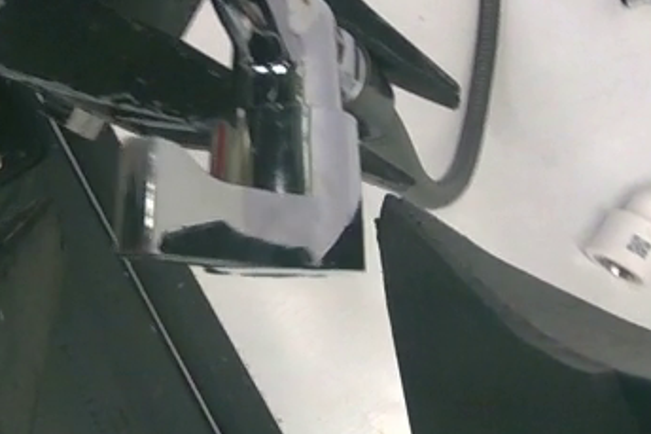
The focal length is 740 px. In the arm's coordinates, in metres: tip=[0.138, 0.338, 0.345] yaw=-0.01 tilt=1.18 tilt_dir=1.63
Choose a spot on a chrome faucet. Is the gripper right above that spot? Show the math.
Chrome faucet: at (273, 203)
Spot straight below the gripper: (220, 213)
Gap right in the image: about 0.014 m
Gap up in the image: about -0.004 m
Image right, in the arm's axes = (cos(yaw), sin(yaw)) = (cos(-0.01), sin(-0.01)) = (1.000, -0.010)
Image up, in the arm's axes = (-sin(yaw), cos(yaw)) = (0.010, 1.000)
Move = gap right * image right + gap up * image up = 0.014 * (1.000, -0.010) + (-0.004) * (0.010, 1.000) = (0.014, -0.004) m
New position = tip + move = (0.138, 0.338) + (0.014, -0.004) = (0.152, 0.334) m
Distance to move = sqrt(0.014^2 + (-0.004)^2) = 0.015 m
Lined up (within 0.02 m)? 0.015 < 0.02, so yes
